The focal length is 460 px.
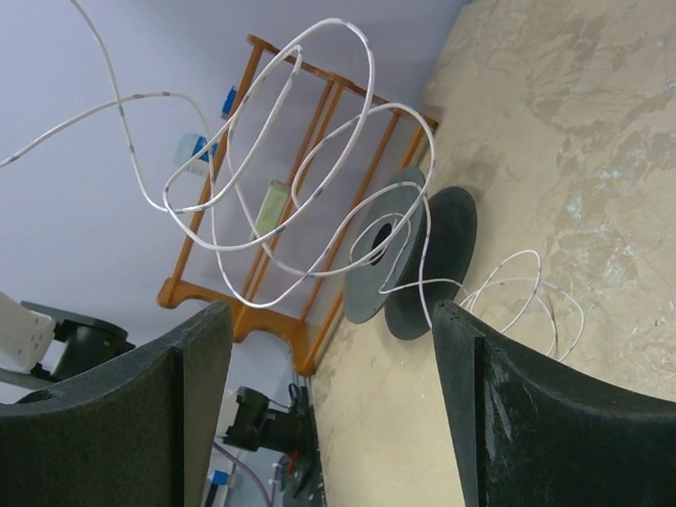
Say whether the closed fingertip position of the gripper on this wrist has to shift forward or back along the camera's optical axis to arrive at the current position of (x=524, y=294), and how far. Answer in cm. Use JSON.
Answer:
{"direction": "forward", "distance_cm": 23.2}

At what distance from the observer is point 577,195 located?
0.363 metres

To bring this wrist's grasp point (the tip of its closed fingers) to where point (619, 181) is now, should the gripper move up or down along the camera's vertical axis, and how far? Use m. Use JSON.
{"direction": "up", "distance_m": 0.070}

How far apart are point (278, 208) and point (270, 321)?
0.235 meters

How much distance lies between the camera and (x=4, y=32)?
76.9 cm

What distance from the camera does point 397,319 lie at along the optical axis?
58.3 centimetres

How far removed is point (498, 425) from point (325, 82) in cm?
83.1

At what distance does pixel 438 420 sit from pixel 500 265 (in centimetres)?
15.7

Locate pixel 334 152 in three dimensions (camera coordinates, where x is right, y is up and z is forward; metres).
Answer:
(-0.007, 0.194, 0.888)

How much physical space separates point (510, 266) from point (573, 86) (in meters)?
0.176

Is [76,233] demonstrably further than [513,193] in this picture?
Yes

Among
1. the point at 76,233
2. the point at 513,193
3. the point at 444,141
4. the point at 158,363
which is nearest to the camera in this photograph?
the point at 158,363

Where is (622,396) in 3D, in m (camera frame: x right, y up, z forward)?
(0.045, -0.023, 0.072)

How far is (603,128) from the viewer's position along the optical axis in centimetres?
36.2

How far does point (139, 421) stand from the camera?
7.9 cm

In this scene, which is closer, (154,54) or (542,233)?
(542,233)

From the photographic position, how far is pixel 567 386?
0.255 ft

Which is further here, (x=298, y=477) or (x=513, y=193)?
(x=298, y=477)

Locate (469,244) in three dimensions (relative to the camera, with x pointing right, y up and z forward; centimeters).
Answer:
(13.9, 0.9, 48.6)

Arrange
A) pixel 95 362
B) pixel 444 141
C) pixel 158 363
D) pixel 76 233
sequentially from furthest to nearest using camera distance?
pixel 76 233
pixel 444 141
pixel 95 362
pixel 158 363

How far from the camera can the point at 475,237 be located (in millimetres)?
484

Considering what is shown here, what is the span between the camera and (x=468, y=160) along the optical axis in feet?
1.856

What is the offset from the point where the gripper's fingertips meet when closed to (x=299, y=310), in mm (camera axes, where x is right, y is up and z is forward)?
(-78, -100, 802)

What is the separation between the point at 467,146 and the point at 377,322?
0.870ft

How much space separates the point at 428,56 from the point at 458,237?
1.636 feet

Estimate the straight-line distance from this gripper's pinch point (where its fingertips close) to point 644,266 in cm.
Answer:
23.6

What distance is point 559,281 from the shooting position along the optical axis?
34.8 cm
